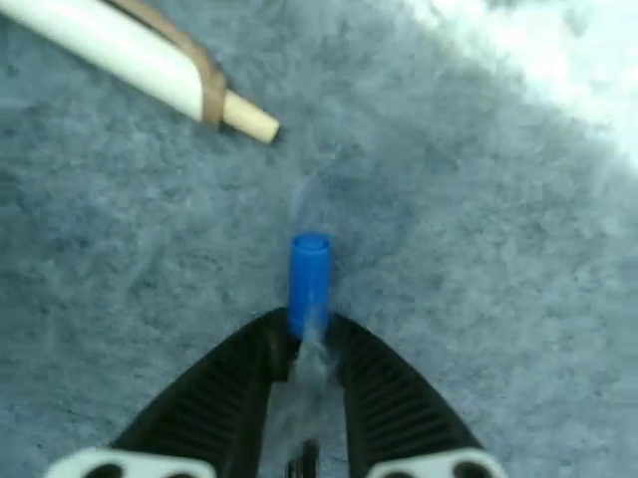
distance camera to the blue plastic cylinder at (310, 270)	10.8 cm
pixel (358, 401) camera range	9.5 cm
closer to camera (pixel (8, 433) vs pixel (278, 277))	pixel (278, 277)
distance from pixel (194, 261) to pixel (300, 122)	5.0 cm
